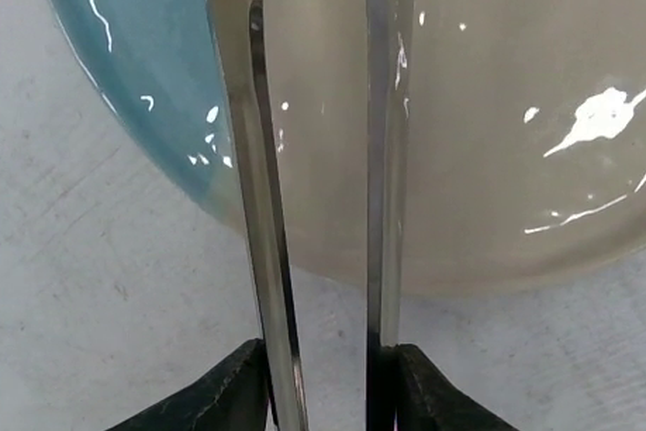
gap fingertips the plate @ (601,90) (centimeters): 10
